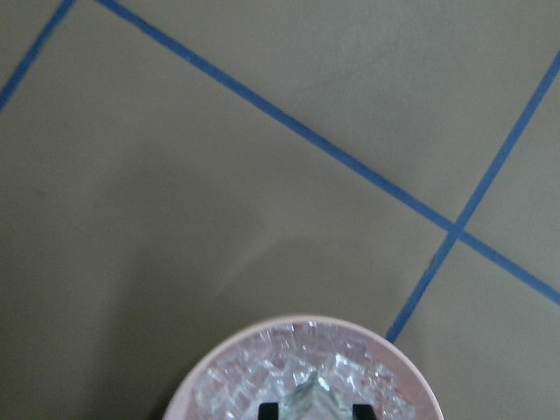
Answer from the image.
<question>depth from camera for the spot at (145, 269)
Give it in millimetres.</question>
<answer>361 millimetres</answer>
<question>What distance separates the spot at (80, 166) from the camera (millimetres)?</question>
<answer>357 millimetres</answer>
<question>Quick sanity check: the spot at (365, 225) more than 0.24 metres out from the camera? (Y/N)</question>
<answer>Y</answer>
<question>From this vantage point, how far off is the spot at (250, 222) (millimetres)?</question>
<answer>366 millimetres</answer>
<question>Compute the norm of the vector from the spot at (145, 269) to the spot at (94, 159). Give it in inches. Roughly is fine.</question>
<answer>4 inches</answer>
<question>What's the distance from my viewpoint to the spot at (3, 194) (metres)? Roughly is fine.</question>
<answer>0.35 metres</answer>
